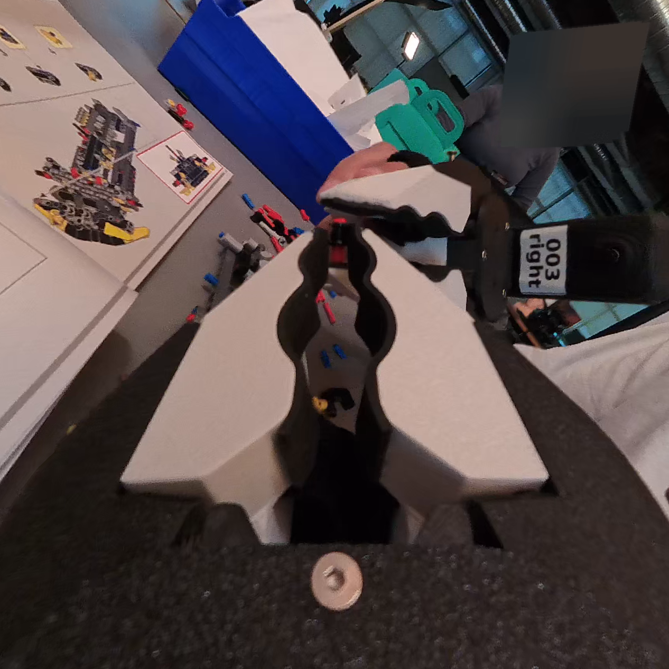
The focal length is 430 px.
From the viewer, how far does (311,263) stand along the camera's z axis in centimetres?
11.9

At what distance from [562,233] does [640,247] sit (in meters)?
0.041

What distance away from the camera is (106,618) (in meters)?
0.051

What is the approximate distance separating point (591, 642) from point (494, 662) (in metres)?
0.011

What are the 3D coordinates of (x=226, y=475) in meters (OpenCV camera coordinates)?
(-0.016, 0.021, 0.068)

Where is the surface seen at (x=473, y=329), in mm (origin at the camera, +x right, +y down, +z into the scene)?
(31, -2, 94)

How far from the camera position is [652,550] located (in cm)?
5.9

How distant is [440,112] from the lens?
1.294m

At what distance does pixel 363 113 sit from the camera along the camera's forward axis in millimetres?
438

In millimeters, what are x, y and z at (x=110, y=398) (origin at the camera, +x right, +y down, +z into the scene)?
(-41, 11, 81)

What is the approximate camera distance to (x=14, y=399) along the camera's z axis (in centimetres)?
13.1

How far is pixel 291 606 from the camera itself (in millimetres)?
52

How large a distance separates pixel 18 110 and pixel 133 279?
0.386 ft

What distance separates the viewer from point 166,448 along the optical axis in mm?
72

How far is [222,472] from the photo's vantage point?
6.8cm
